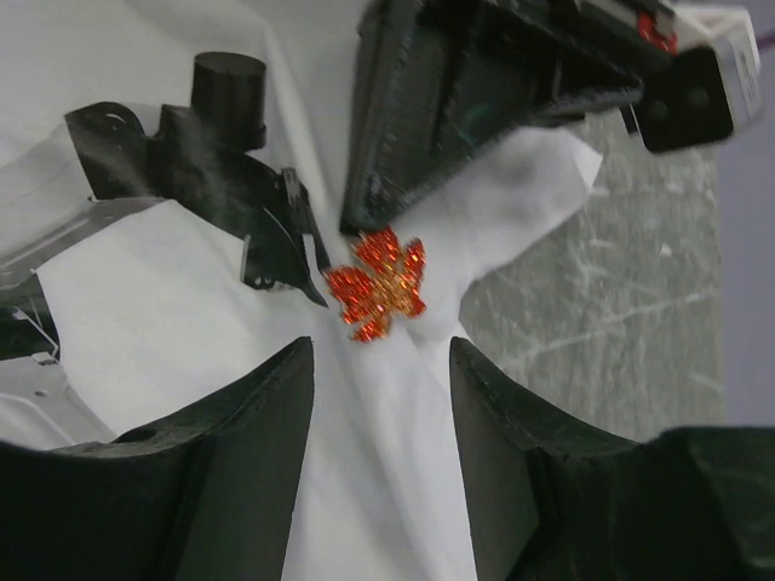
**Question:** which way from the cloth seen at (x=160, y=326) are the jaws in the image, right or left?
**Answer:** Right

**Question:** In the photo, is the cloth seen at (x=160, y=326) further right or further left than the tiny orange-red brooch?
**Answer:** Left

